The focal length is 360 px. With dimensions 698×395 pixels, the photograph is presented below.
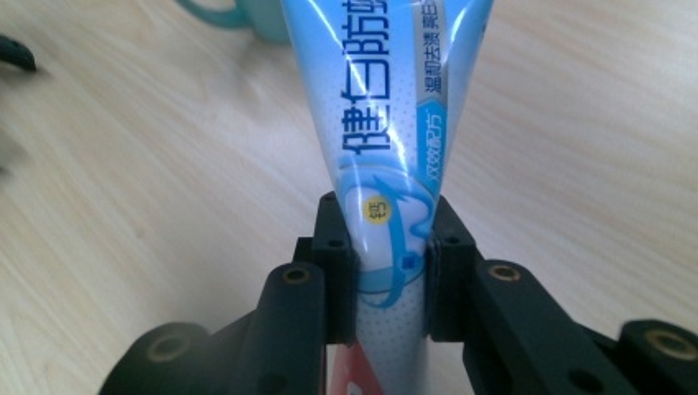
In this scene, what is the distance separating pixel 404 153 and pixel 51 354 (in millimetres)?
234

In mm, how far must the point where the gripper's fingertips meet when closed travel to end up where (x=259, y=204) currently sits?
115

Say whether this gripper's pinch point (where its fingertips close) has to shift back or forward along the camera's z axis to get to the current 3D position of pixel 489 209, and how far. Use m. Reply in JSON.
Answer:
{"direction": "forward", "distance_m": 0.082}

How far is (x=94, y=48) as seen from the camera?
0.873 feet

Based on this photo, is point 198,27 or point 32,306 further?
point 198,27

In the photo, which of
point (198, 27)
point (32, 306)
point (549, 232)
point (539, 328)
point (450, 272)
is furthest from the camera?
point (198, 27)

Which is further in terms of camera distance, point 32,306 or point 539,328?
point 32,306

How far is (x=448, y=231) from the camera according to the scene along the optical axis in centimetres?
8.2

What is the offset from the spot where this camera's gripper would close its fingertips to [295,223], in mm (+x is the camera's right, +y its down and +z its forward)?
(-39, 8, 92)

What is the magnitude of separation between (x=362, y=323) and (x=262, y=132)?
169 mm

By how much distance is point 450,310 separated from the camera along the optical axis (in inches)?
3.15

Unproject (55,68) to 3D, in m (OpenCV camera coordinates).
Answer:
(-0.219, -0.096, 0.265)

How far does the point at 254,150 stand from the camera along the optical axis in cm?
22.2

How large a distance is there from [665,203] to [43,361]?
345 mm

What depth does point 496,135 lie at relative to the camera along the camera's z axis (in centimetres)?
20.8

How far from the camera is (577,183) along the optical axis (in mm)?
194

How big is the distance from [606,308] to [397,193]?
15.8 centimetres

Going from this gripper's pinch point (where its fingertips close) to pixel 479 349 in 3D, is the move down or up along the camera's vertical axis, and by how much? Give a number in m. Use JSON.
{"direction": "down", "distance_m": 0.024}

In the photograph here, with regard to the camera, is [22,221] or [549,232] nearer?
[549,232]

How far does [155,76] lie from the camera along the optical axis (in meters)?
0.250

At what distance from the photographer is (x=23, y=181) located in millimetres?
238

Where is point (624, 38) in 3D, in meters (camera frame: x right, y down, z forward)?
(0.169, -0.097, 0.218)

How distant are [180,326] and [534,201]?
186 millimetres

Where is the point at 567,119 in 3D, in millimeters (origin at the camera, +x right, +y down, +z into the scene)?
(127, -45, 206)

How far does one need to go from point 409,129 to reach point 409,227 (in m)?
0.022

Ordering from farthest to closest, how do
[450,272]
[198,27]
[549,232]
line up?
[198,27], [549,232], [450,272]

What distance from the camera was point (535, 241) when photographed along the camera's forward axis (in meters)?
0.187
